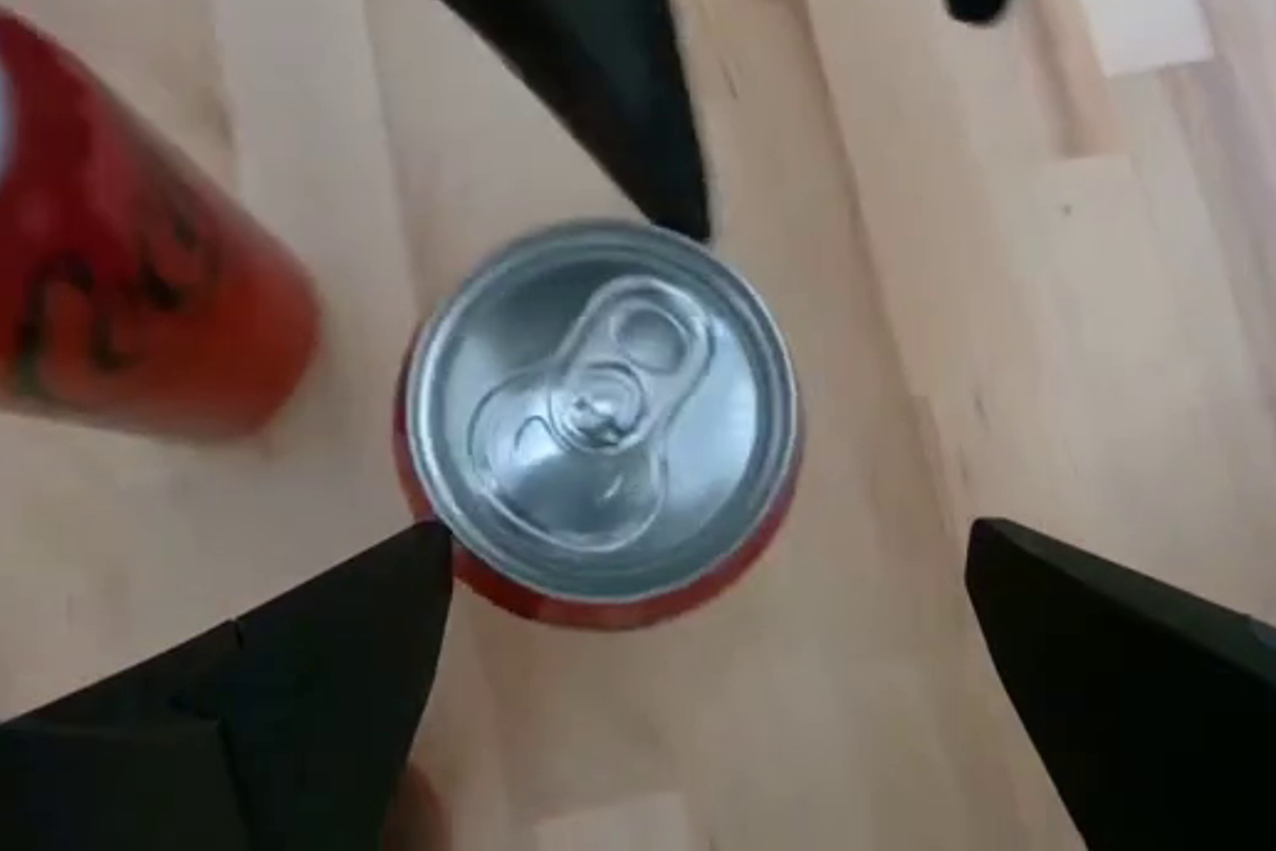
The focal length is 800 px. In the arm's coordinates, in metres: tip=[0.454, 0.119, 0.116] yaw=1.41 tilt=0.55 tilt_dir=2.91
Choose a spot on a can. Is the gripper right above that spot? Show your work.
Can: at (82, 295)
Where the gripper would land: (720, 547)
Error right in the image ~ -0.100 m
Error up in the image ~ 0.040 m
Image right, in the arm's axes = (cos(yaw), sin(yaw)) = (cos(1.41), sin(1.41)) = (0.160, 0.987)
Image up, in the arm's axes = (-sin(yaw), cos(yaw)) = (-0.987, 0.160)
Move = error right * image right + error up * image up = -0.100 * (0.160, 0.987) + 0.040 * (-0.987, 0.160) = (-0.055, -0.092) m
Target = tip + move = (0.454, 0.119) + (-0.055, -0.092) = (0.399, 0.027) m
Distance to move = sqrt((-0.055)**2 + (-0.092)**2) = 0.107 m
Lined up (within 0.02 m)? 0.107 >= 0.02, so no
